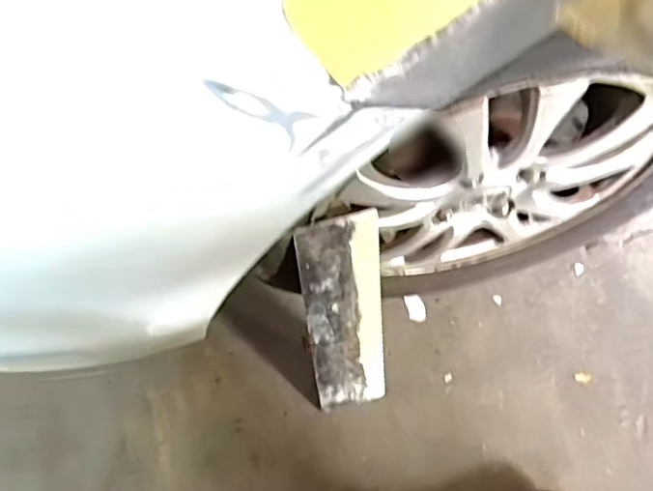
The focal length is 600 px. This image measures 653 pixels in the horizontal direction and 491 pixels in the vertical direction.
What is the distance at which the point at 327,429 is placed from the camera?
0.796 meters

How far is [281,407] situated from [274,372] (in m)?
0.047

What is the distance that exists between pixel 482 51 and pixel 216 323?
59.7 cm

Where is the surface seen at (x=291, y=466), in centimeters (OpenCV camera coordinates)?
(-4.5, 28.3, 77.4)

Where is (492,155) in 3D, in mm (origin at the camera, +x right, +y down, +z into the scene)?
(156, -85, 567)

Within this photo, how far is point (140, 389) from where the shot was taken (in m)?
0.798

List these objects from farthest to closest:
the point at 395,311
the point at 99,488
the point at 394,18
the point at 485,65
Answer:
the point at 395,311 > the point at 99,488 > the point at 485,65 > the point at 394,18

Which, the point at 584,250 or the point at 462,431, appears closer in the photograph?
the point at 462,431

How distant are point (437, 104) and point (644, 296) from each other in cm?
70.9

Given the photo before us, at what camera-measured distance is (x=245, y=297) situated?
81.4cm

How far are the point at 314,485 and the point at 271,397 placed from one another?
123 mm

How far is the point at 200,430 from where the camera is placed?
0.786 meters

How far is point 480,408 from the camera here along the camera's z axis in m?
0.810

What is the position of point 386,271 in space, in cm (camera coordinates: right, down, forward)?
(7.8, 3.3, 78.2)

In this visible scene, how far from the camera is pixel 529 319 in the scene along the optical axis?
2.835 feet

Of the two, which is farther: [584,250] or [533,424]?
[584,250]

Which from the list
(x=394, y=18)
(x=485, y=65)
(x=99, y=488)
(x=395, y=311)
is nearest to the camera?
(x=394, y=18)

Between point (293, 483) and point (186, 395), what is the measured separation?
179mm

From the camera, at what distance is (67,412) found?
2.576ft

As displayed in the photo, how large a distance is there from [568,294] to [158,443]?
60.5 centimetres

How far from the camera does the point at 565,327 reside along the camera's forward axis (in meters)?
0.861

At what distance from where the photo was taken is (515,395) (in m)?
0.818
